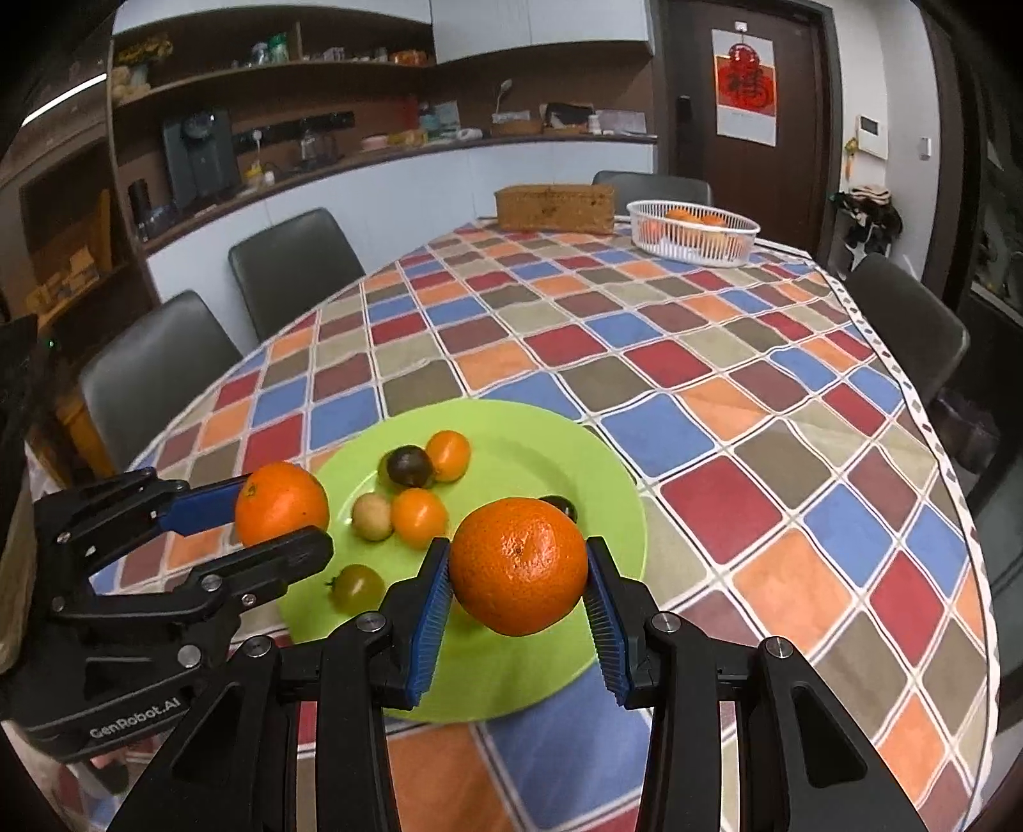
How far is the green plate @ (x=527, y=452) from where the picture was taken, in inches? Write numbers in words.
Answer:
ten inches
